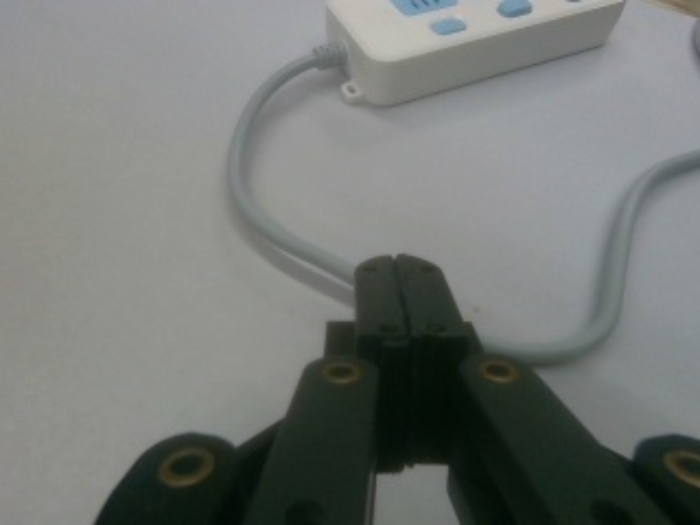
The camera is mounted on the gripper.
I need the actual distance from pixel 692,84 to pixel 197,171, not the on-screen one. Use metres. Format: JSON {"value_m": 0.278}
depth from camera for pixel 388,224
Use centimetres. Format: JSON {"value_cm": 21.1}
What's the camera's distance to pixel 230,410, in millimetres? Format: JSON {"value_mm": 166}
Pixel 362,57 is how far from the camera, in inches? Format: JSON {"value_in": 9.4}
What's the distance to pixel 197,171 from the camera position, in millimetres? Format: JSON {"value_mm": 227}
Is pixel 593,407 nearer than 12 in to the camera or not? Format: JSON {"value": true}
